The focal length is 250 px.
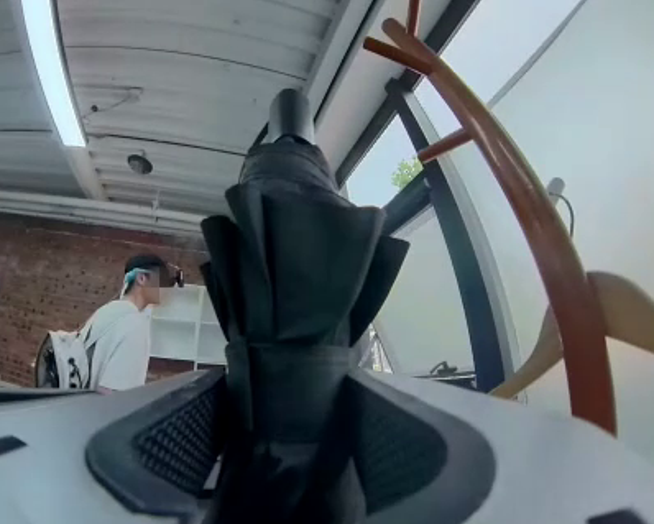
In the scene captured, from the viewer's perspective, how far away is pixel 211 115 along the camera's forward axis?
59.47 inches

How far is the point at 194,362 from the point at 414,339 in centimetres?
164.5

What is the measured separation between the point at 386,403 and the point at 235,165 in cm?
228.4

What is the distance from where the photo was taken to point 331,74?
1.211 metres

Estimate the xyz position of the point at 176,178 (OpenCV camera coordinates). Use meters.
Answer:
(-1.424, -0.807, 2.016)

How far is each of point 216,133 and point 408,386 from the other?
82.31 inches

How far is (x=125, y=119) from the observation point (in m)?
1.330

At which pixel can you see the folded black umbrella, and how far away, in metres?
[291,314], 0.085 metres

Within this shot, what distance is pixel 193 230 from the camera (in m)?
2.239

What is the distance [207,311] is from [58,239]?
1873mm

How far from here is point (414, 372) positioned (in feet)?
4.070

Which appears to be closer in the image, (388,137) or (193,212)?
(388,137)

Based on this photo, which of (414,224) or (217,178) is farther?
(217,178)

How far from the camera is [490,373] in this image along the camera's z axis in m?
0.661

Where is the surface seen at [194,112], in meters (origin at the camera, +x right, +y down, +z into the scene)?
(-0.931, -1.095, 1.451)

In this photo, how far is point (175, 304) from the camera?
6.144 ft

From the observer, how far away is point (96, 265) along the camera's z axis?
1.802 metres

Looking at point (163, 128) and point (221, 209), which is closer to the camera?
point (163, 128)
